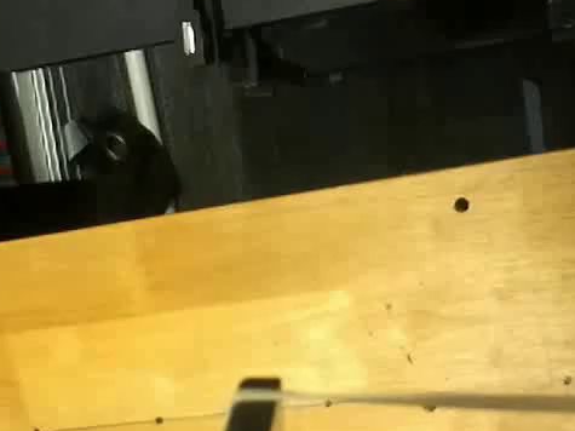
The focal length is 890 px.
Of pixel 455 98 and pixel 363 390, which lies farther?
pixel 455 98

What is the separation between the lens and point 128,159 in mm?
1466

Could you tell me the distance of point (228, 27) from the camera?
0.591 meters

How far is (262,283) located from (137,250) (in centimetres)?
9.4

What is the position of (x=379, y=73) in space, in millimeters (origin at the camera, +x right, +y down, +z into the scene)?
(146, -223, 1413)

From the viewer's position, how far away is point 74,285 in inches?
25.53

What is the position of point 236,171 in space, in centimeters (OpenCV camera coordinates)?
(-8.3, -7.3, 151.0)

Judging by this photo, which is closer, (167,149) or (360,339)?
(360,339)

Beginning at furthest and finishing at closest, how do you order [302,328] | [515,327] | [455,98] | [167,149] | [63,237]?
1. [167,149]
2. [455,98]
3. [63,237]
4. [302,328]
5. [515,327]

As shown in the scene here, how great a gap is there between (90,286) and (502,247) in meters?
0.294

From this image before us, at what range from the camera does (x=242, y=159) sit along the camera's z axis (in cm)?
150.4

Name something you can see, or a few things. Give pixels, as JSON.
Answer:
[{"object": "pale rubber band", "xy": [529, 402]}]

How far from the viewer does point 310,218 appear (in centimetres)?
58.5

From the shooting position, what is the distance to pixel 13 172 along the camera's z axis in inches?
54.19

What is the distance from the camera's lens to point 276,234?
1.950 ft

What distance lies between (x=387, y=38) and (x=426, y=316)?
62.0 cm

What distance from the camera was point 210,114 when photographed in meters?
1.513

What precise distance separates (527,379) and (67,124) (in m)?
1.060
